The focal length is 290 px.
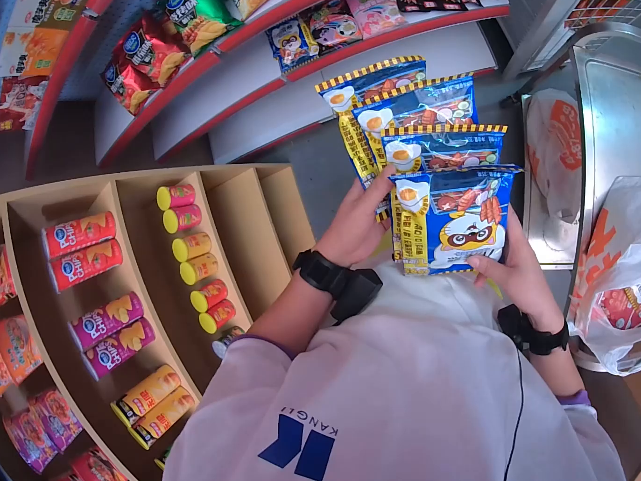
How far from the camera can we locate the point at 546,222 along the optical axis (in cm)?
80.9

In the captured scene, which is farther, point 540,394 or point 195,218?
point 195,218

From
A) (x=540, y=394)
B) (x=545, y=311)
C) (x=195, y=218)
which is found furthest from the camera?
(x=195, y=218)

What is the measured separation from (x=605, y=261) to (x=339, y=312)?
1.700 feet

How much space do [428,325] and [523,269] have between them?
0.122 meters

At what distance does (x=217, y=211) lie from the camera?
112.3 centimetres

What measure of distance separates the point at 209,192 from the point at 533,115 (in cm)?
124.8

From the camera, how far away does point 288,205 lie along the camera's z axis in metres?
1.283

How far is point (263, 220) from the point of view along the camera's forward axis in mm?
1123

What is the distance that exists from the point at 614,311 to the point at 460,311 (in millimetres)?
502

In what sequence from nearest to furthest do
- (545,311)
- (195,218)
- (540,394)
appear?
(540,394) → (545,311) → (195,218)

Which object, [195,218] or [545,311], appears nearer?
[545,311]

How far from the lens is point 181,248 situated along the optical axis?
76.0cm

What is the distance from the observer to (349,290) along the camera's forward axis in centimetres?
32.6

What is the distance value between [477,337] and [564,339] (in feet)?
0.399

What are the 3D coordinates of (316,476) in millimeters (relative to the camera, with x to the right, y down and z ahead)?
(-11, 160, 146)

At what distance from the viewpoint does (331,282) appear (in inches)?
13.31

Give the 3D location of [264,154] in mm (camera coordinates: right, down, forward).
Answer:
(-285, -416, 1347)

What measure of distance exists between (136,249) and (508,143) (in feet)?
5.592

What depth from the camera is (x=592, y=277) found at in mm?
360

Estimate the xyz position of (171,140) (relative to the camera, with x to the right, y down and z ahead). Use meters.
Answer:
(-0.580, -0.365, 0.935)

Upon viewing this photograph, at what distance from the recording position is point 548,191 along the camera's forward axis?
0.751m
